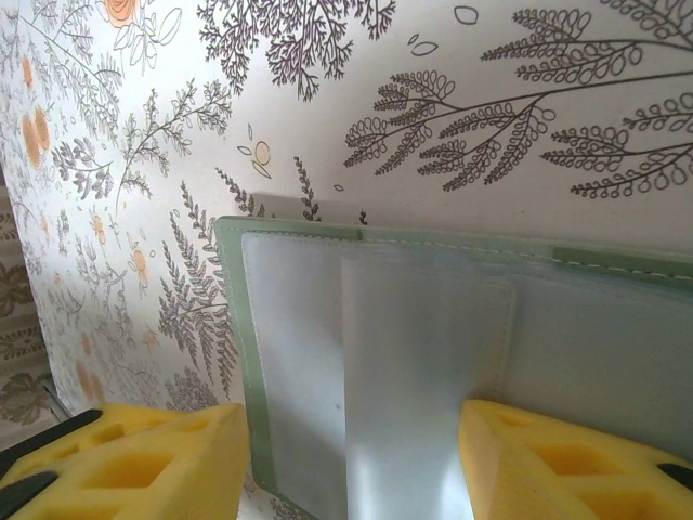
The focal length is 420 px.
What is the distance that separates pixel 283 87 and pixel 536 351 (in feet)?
0.31

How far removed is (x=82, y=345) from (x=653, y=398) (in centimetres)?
38.9

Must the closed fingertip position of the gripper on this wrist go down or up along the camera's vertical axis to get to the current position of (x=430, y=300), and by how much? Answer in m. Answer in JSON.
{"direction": "up", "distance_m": 0.027}

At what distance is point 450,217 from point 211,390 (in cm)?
14.9

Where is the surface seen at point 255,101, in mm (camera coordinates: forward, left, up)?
(128, 29, 48)

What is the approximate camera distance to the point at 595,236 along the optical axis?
2.87 inches

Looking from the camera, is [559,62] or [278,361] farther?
[278,361]

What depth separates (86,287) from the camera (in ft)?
0.99

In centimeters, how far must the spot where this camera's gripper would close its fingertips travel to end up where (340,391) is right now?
2.7

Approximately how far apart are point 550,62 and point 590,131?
0.01 meters

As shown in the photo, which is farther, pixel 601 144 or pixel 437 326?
pixel 437 326

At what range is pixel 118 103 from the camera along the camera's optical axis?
19.6cm

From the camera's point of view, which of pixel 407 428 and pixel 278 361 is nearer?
pixel 407 428

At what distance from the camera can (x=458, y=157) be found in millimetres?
87

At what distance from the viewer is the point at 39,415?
53.2cm

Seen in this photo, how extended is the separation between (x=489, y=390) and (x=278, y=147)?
8.7 cm

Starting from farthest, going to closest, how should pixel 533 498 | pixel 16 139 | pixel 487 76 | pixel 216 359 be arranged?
pixel 16 139
pixel 216 359
pixel 487 76
pixel 533 498

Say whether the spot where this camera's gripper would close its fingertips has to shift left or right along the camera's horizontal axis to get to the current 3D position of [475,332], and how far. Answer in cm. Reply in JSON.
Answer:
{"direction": "right", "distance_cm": 2.5}

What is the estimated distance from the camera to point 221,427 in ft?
0.25

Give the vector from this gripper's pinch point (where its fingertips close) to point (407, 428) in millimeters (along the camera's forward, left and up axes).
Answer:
(10, -13, -6)

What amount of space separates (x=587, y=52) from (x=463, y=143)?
2.6 centimetres

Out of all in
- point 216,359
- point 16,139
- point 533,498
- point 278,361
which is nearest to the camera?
point 533,498

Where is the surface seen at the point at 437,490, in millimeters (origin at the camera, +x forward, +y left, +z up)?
(104, -22, -57)

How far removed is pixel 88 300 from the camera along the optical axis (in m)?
0.30

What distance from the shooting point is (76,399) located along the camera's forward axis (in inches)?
16.10

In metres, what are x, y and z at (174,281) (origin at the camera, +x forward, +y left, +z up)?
(0.194, 0.081, -0.010)

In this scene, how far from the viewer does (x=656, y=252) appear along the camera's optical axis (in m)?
0.07
